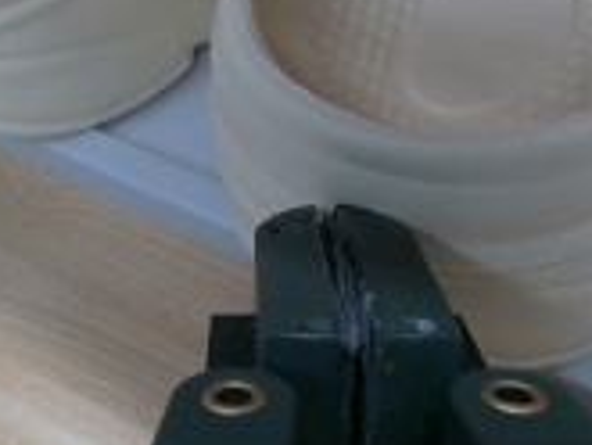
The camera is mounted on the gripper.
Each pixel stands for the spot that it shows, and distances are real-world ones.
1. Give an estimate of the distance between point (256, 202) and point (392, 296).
4.0 centimeters.
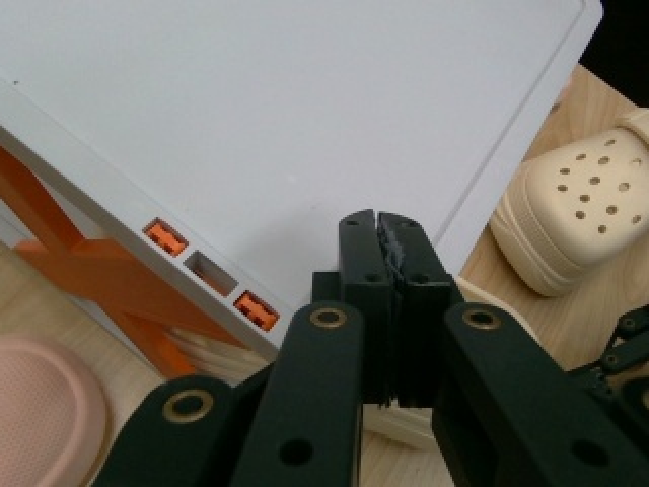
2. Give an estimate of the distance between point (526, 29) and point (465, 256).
12.6 centimeters.
